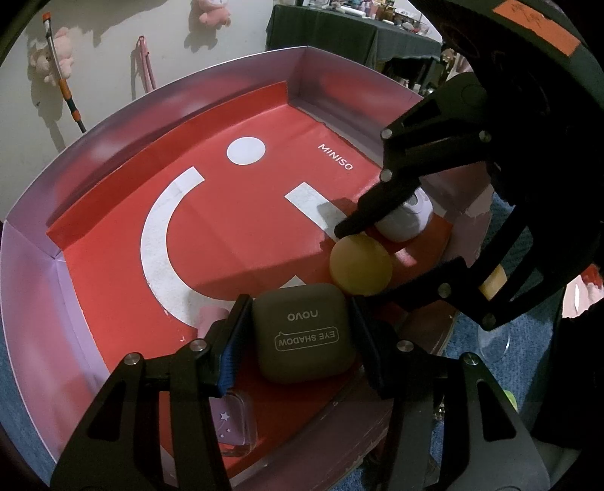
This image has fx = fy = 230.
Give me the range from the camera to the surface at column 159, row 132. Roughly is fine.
about 0.14 m
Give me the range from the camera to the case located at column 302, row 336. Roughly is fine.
about 0.10 m
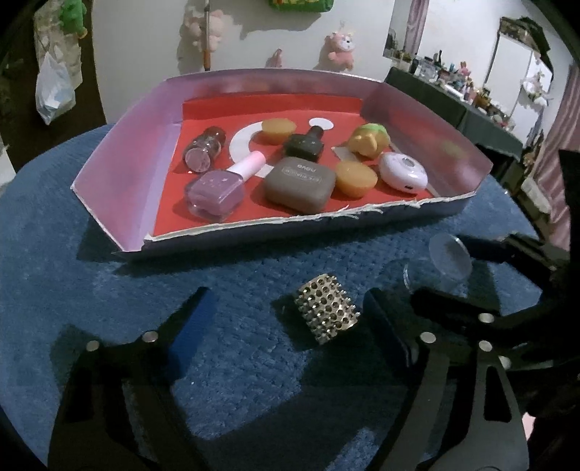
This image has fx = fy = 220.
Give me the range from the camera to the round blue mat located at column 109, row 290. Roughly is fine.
about 0.11 m
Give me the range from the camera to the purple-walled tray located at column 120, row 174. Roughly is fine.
about 0.12 m
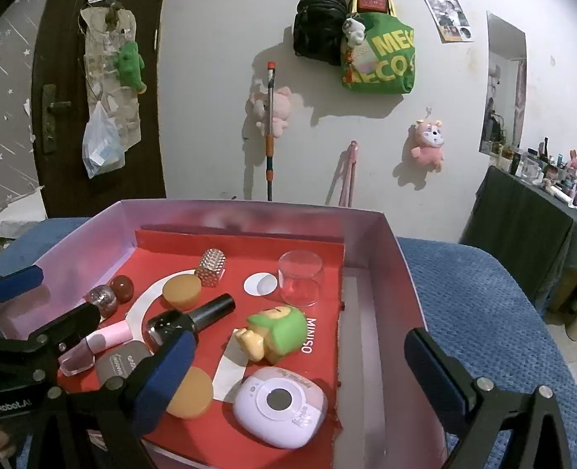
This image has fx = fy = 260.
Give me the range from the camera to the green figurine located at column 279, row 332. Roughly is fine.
about 0.15 m
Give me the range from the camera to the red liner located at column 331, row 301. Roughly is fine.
about 0.21 m
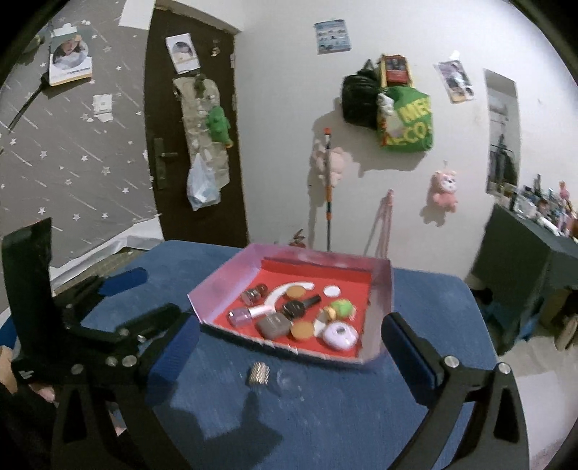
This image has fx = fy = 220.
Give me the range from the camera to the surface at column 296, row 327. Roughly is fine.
about 0.34 m
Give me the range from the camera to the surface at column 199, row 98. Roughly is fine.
about 0.98 m
